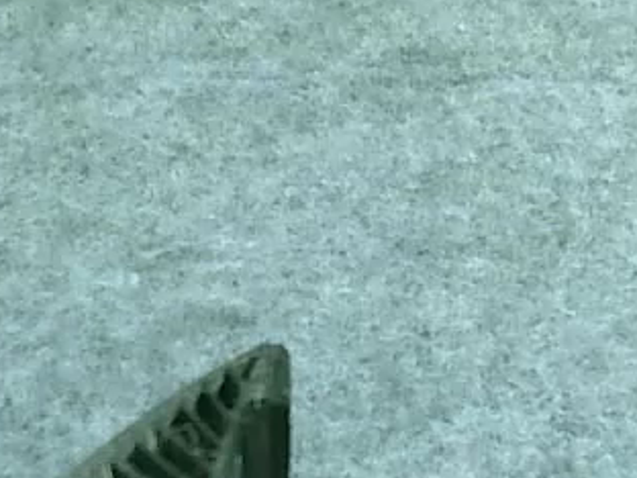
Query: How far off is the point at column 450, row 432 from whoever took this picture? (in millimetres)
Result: About 182 millimetres.
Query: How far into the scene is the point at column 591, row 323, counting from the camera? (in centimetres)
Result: About 19.3 centimetres.
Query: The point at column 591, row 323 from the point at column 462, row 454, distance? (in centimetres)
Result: About 3.9 centimetres.
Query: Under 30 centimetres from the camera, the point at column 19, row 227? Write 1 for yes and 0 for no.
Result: 1
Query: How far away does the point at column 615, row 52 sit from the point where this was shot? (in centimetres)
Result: About 21.9 centimetres.
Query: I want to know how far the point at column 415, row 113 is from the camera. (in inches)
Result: About 8.2 inches.
